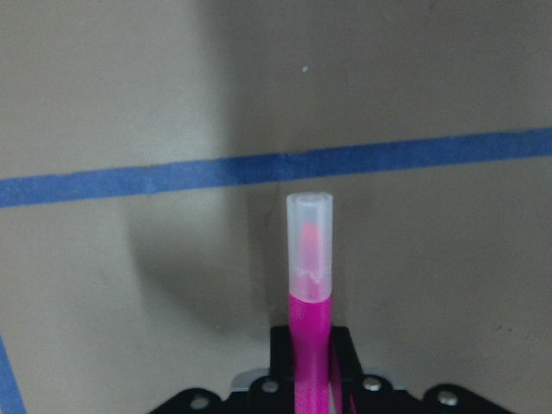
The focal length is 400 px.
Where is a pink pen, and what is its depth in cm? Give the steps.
Location: (309, 209)
Edges: (290, 303), (330, 303)
Apparent span = 330 - 290 = 40 px
Physical span ≈ 1.4 cm
Depth = focal length × physical span / apparent span = 400 × 1.4 / 40 = 14.0 cm
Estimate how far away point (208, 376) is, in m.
0.162
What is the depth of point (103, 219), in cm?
14.2
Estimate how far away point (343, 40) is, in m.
0.129
